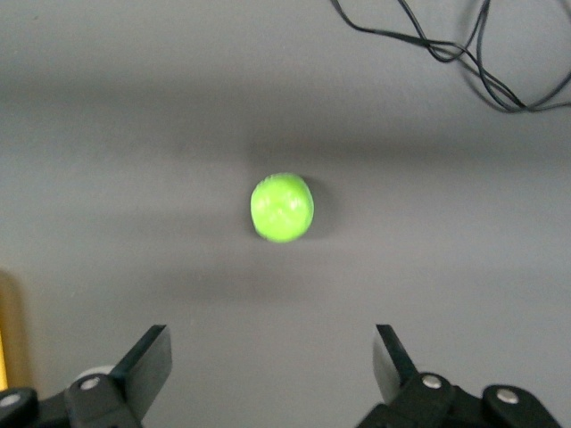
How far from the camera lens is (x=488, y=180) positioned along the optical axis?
0.40m

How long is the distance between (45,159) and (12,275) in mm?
166

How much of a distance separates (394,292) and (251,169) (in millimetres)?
234

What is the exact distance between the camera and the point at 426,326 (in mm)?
436

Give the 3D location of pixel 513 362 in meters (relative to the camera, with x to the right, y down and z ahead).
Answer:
(0.289, 0.188, 0.437)

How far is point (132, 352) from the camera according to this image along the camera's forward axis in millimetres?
125

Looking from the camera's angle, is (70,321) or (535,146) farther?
(70,321)

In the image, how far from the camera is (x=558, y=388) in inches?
17.32

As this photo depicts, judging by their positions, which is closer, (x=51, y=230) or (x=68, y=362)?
(x=51, y=230)

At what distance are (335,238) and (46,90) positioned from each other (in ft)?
1.29

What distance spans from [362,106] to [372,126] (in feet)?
0.08

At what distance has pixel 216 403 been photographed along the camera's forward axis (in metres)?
0.47

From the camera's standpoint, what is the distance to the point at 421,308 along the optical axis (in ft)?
1.42

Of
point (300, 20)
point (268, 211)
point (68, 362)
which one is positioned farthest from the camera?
point (68, 362)

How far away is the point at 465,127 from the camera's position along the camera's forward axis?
397 millimetres

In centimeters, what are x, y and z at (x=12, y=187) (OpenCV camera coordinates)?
(-35.1, -3.5, 43.6)

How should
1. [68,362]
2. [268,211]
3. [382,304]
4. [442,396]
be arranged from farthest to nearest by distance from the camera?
[68,362]
[382,304]
[268,211]
[442,396]

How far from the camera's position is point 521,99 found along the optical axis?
15.31 inches

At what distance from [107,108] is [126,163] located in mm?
69

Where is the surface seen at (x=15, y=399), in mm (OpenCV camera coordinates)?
(-77, 52, 97)

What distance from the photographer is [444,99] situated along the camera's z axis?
0.39 m

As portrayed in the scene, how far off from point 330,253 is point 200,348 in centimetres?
21.5

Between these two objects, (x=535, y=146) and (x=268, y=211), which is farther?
(x=535, y=146)
